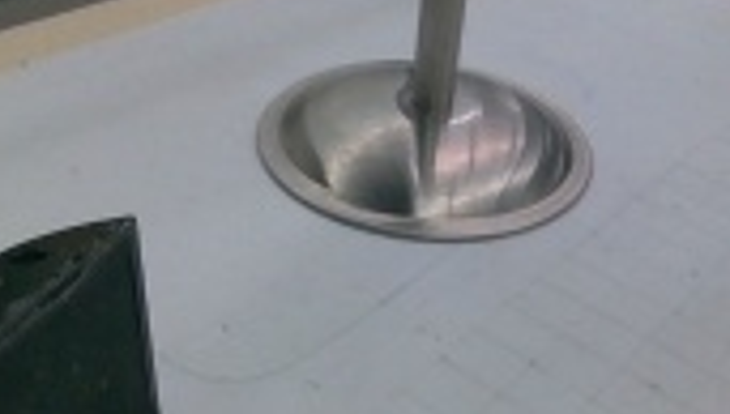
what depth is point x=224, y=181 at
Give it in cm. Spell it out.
Thirty-nine centimetres.
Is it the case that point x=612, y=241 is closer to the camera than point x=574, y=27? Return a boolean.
True
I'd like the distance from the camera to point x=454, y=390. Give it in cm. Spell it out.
Thirty centimetres.
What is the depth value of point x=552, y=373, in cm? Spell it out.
Thirty-one centimetres.
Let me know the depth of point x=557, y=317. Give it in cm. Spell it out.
Thirty-three centimetres.
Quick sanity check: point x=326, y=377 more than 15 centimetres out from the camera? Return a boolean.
True
